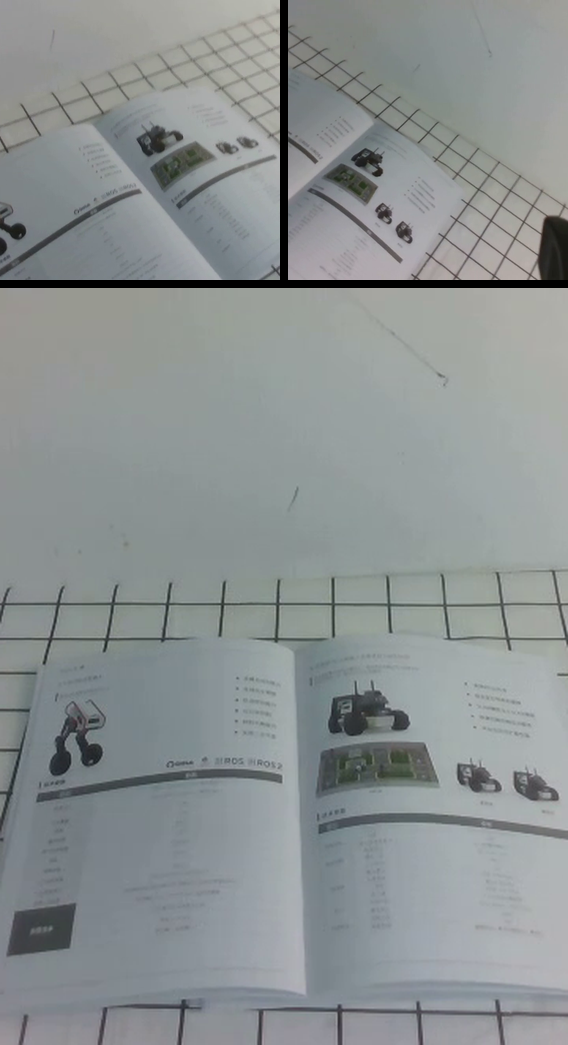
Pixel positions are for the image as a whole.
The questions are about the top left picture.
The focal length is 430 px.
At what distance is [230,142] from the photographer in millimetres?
602

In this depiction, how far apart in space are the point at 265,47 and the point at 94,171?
17.29 inches

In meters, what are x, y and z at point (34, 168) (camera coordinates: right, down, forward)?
(-0.129, 0.035, 0.541)

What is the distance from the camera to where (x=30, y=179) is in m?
0.530

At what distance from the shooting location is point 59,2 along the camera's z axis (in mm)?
569

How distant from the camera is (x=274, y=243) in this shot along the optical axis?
482 mm

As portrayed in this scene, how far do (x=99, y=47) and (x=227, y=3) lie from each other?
24.6cm

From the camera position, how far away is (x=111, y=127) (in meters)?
0.612

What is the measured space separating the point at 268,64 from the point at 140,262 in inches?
18.01

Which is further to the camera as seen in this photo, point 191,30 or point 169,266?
point 191,30

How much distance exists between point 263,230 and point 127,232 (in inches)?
6.20

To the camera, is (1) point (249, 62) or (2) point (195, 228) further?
(1) point (249, 62)

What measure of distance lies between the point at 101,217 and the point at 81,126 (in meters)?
0.153

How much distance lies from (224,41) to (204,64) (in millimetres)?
84

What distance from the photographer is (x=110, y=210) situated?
0.497 meters

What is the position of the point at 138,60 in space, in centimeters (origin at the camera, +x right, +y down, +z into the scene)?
(-0.3, -13.1, 72.2)

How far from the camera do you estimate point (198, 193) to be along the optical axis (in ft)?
1.724

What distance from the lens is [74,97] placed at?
669mm

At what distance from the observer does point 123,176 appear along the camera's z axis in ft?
1.768

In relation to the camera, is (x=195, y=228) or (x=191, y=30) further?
(x=191, y=30)

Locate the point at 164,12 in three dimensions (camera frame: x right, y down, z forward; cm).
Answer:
(3.9, -19.6, 67.7)
